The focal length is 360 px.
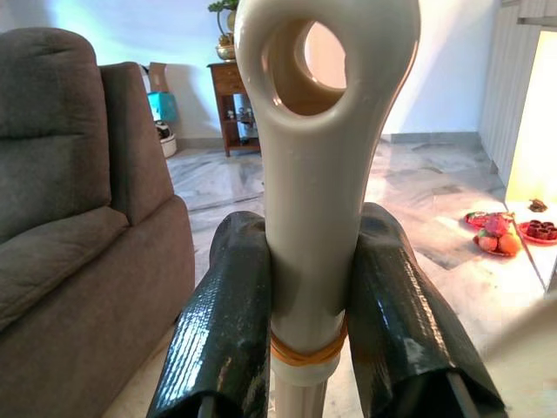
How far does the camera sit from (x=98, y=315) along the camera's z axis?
0.796 metres

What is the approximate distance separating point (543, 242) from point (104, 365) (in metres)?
1.515

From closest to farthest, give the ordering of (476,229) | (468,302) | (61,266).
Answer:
1. (61,266)
2. (468,302)
3. (476,229)

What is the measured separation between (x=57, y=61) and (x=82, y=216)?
34.5 centimetres

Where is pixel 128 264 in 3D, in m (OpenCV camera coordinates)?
(-0.372, 0.137, 0.860)

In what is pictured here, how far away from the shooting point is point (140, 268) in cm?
89.6

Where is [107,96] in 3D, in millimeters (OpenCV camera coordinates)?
(-420, -270, 854)

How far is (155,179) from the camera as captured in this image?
3.151ft

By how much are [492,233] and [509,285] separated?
231 millimetres

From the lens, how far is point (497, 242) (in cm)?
134.6

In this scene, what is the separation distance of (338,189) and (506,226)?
5.042 ft

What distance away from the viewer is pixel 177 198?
1.053 meters

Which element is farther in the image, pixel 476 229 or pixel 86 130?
pixel 476 229

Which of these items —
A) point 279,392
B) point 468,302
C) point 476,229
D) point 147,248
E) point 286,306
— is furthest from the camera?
point 476,229

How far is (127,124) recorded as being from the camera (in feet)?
2.875

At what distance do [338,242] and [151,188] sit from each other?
0.947m

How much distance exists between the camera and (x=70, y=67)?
785 millimetres

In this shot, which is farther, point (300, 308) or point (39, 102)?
point (39, 102)

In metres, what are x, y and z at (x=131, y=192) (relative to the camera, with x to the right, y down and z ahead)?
(-0.376, -0.038, 0.892)

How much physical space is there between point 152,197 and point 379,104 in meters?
0.963

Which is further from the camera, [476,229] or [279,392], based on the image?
[476,229]

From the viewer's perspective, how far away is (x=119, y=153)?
87.0 cm

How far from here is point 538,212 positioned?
1522 millimetres
